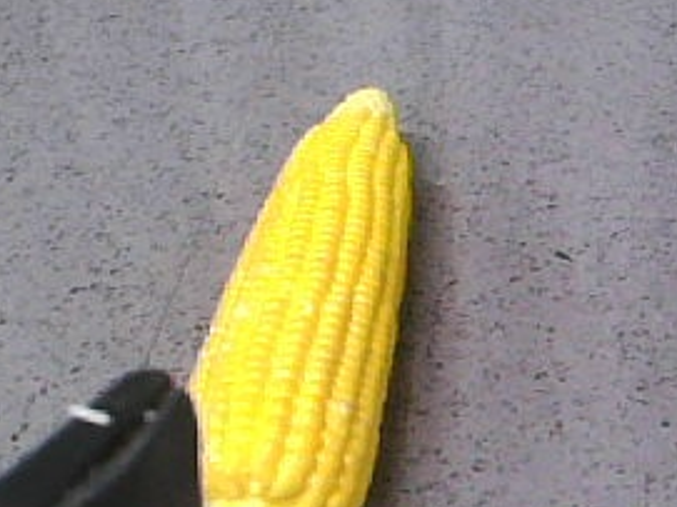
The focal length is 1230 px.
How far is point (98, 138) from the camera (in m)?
0.459
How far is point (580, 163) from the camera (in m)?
0.449
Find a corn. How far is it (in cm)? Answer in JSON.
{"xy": [293, 368], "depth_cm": 30.6}
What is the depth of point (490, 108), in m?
0.476
